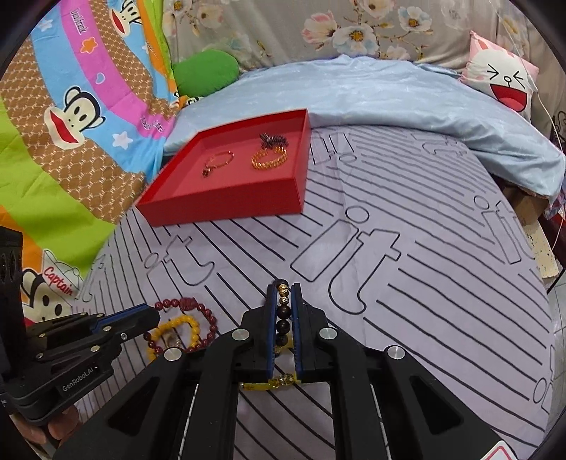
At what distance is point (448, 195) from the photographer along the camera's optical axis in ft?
0.695

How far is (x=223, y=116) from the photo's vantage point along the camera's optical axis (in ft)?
1.549

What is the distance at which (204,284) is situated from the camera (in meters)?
0.213

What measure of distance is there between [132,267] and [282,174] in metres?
0.256

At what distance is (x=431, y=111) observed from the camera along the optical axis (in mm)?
315

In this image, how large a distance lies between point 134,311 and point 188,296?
0.243 feet

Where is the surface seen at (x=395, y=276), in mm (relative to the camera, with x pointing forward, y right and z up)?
(172, 97, -33)

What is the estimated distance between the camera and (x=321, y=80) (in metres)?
0.566

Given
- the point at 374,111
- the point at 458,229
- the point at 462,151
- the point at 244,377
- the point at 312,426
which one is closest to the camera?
the point at 244,377

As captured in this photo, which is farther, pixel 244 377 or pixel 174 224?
pixel 174 224

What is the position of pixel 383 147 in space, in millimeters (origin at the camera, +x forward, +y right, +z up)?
(301, 158, 145)

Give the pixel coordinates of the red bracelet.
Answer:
(188,304)

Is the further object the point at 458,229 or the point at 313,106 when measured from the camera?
the point at 313,106

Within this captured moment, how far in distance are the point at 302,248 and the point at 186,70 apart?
3.532 ft

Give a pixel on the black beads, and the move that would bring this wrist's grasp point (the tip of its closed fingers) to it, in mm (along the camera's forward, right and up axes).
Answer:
[283,313], offset (-19, -1, -3)

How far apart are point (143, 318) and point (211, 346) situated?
10.4 cm

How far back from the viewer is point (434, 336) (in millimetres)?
129

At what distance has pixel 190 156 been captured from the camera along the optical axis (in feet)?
1.286

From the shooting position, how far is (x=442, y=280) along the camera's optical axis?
155 mm
